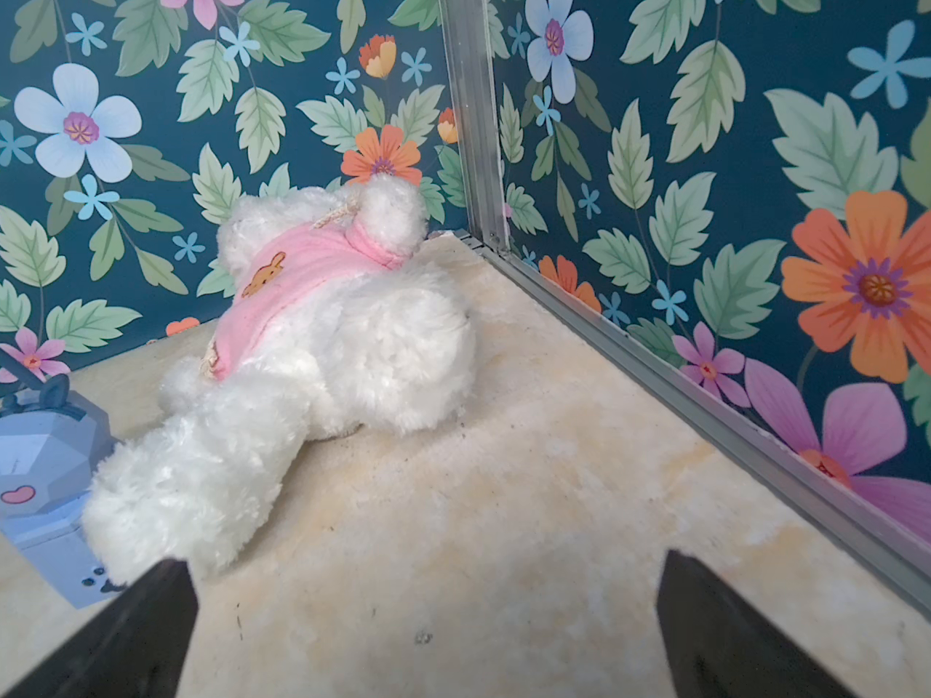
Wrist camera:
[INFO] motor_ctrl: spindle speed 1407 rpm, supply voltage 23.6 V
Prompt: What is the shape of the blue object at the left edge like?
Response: It has an angular, faceted shape with flat sides.

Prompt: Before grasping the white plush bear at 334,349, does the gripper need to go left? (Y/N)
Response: Y

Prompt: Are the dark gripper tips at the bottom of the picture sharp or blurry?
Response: Blurry

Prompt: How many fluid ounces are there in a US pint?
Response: 16 US fluid ounces

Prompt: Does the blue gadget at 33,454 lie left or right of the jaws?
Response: From what I can see, left.

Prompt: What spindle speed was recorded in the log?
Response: 1407 rpm

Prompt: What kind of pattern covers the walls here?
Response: The walls have a pattern of colourful flowers and green leaves on a dark blue background.

